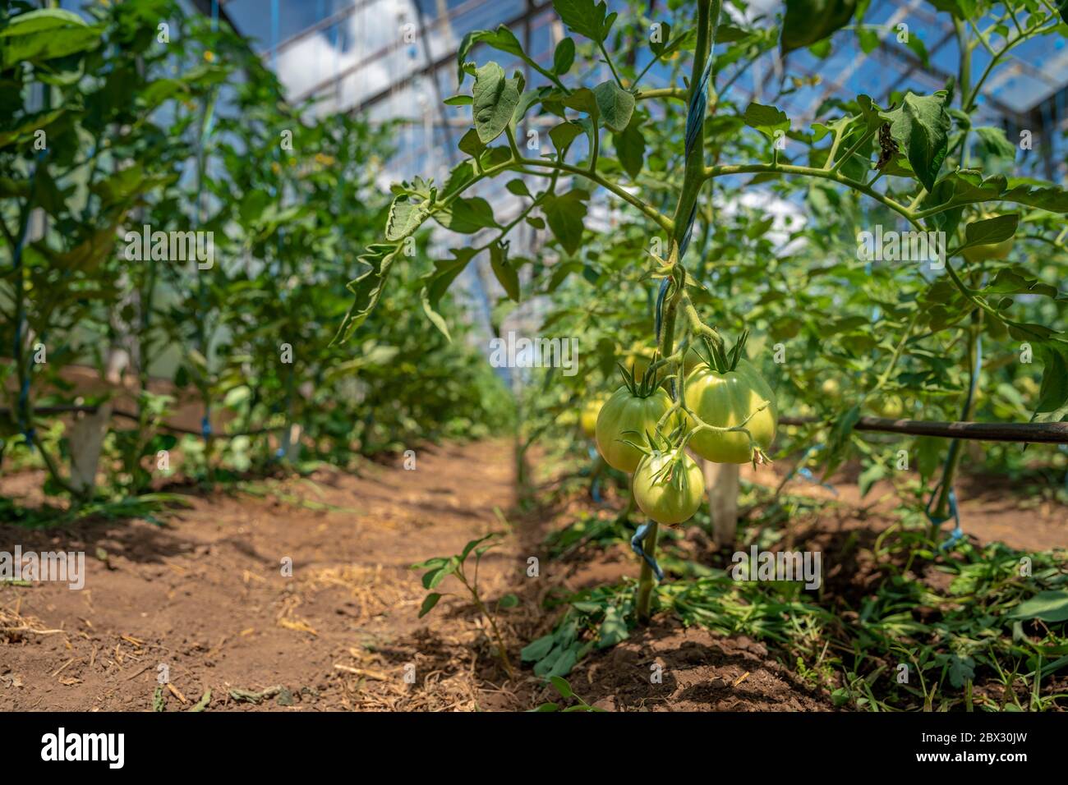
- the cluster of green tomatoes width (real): 131 mm
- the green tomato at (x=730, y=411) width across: 66 mm
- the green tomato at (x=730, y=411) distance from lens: 603 mm
